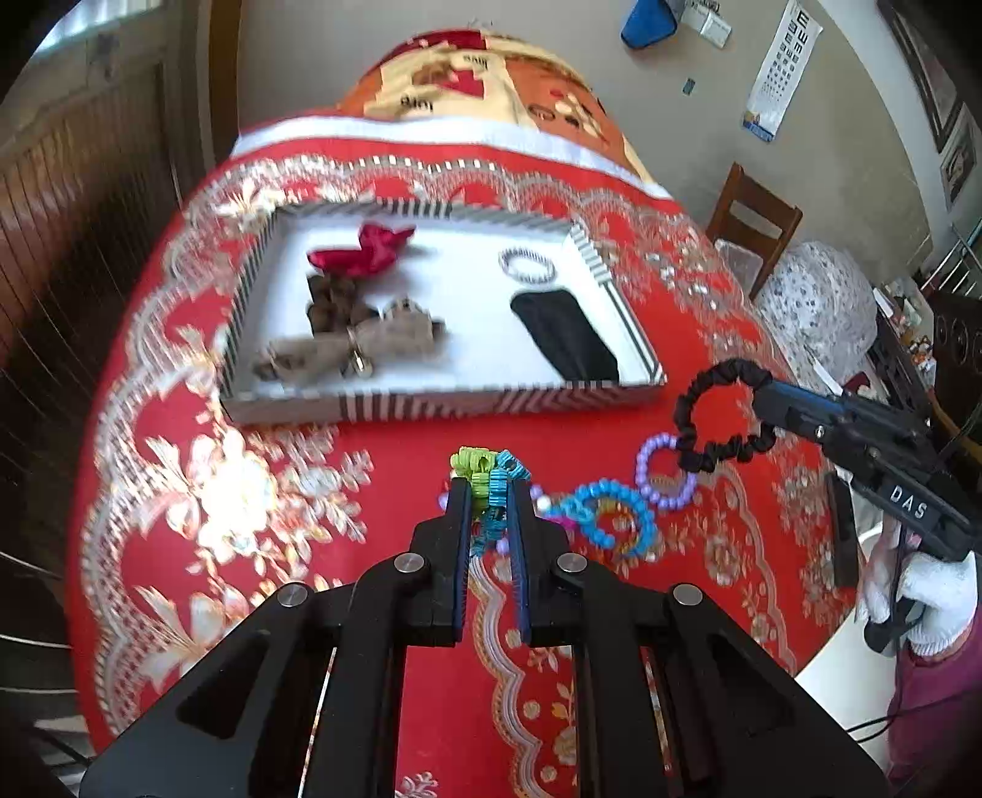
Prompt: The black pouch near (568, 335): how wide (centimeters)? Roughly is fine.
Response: 5 centimeters

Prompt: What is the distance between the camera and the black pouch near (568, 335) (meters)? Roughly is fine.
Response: 0.30 meters

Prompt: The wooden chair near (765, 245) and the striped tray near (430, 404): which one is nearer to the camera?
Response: The striped tray

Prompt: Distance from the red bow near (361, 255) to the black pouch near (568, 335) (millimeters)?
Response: 183 millimeters

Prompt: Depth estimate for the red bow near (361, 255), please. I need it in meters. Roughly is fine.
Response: 0.28 meters

